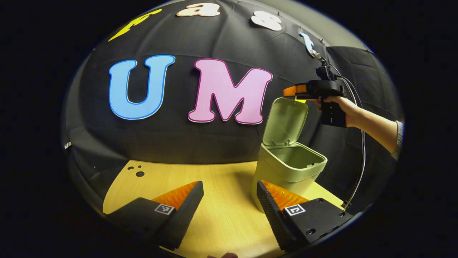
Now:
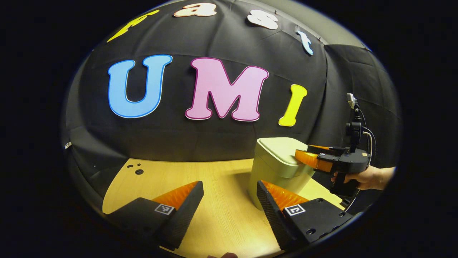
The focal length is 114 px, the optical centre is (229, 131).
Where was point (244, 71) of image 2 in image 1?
[248, 73]
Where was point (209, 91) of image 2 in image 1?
[212, 94]
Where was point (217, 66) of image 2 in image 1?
[220, 67]
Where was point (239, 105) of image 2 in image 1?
[243, 108]
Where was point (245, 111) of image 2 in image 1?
[248, 114]
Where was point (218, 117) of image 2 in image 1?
[221, 120]
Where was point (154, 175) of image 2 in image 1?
[154, 177]
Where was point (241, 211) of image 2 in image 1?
[243, 214]
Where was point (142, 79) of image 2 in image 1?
[144, 80]
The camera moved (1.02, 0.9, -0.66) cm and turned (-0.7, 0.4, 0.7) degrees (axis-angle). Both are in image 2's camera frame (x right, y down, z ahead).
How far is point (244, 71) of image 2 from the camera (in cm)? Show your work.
In image 1: (248, 73)
Lens distortion: too large to triangulate
Depth ≈ 44.6 cm
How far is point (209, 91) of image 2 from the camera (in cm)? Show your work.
In image 1: (212, 94)
Lens distortion: too large to triangulate
Depth ≈ 44.3 cm
